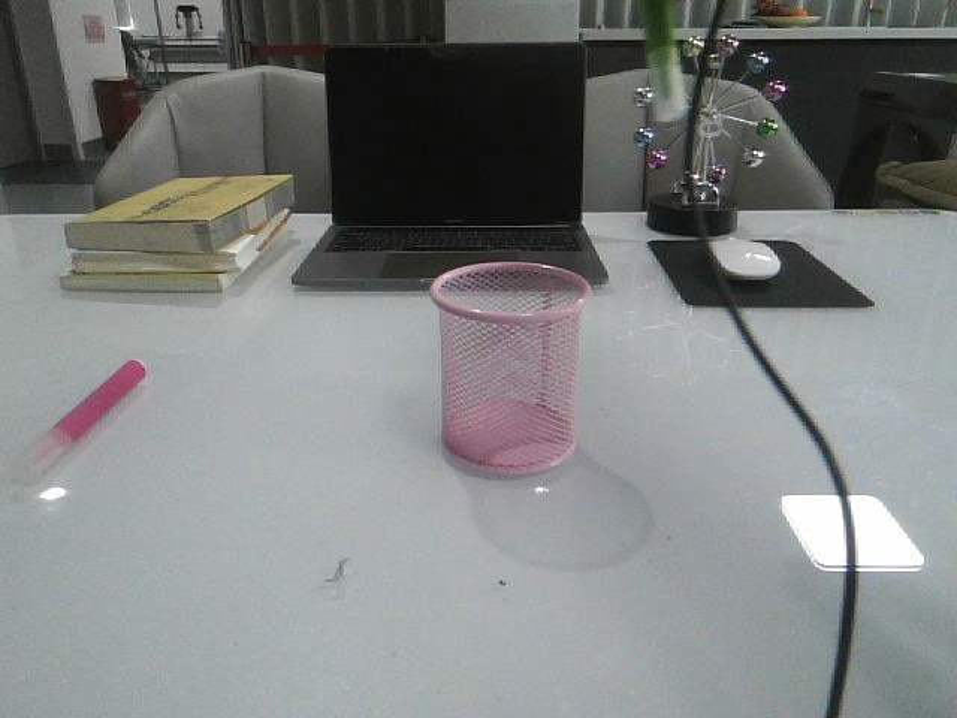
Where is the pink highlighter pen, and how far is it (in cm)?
(94, 406), 46.2 cm
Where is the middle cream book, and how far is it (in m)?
(232, 255), 0.697 m
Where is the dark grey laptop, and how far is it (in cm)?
(440, 156), 87.1 cm
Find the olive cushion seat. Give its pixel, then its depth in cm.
(918, 184), 158.3 cm
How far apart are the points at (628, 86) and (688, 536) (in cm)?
94.9
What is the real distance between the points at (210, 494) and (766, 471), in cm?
31.0
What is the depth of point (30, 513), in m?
0.384
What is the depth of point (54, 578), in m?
0.340
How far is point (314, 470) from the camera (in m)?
0.421
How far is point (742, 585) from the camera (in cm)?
33.3
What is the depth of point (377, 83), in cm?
85.5
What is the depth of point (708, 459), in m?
0.428
